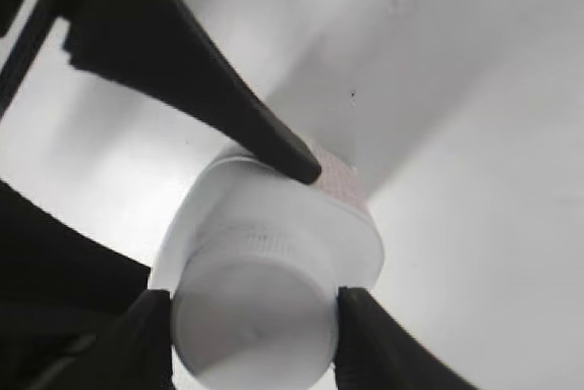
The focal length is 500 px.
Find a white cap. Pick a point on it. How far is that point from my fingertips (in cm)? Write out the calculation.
Where the fingertips would meet: pixel (256, 326), depth ≈ 12.1 cm
White cap: pixel (250, 352), depth ≈ 11.4 cm
Forward = object depth - fingertip depth = 11.4 - 12.1 = -0.7 cm
Right of the fingertips ≈ -0.1 cm
Down from the fingertips ≈ 0.4 cm
Distance = sqrt(forward^2 + right^2 + down^2) = sqrt((-0.7)^2 + (-0.1)^2 + 0.4^2) = 0.8 cm
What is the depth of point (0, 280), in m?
0.12
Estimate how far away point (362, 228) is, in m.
0.13
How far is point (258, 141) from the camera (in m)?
0.12
